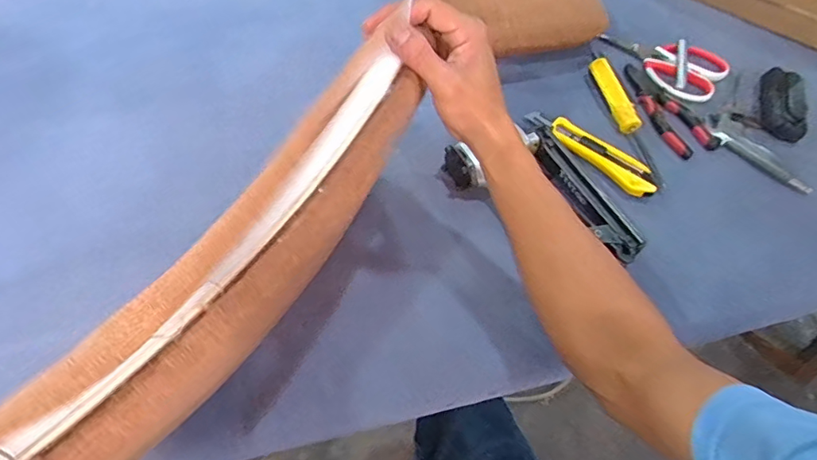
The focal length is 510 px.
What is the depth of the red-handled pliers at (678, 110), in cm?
62.5
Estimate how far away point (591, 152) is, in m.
0.571
